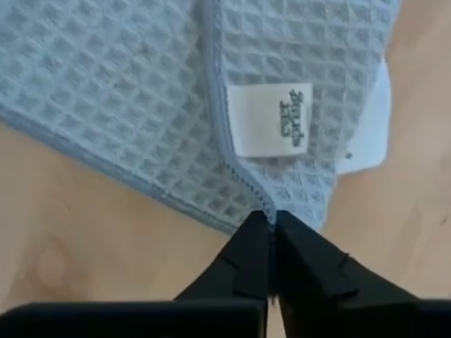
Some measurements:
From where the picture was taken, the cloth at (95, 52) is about 11.2 centimeters away.
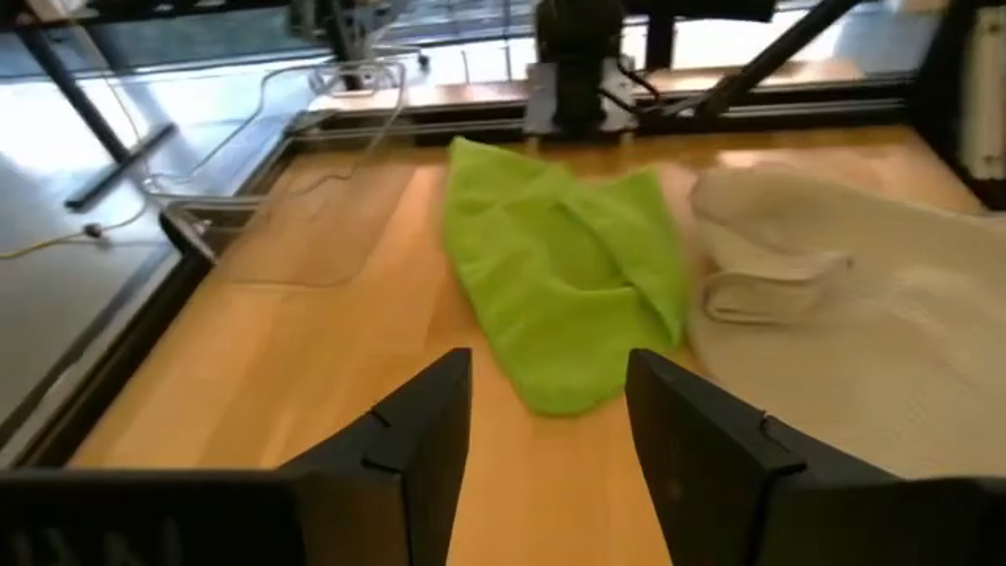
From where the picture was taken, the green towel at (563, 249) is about 44.6 centimeters away.
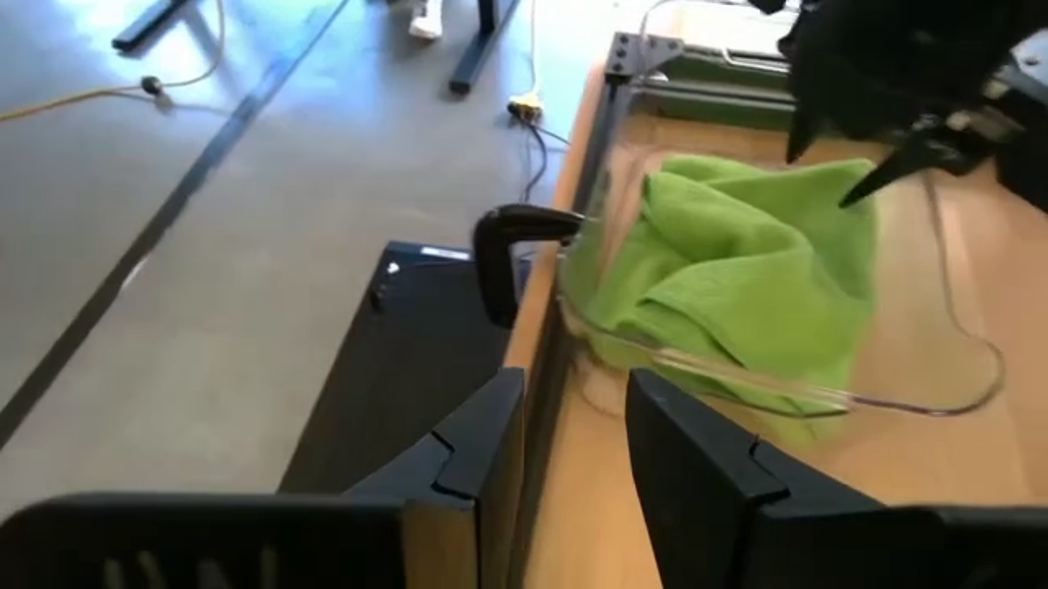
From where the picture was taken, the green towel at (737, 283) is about 27.7 centimeters away.
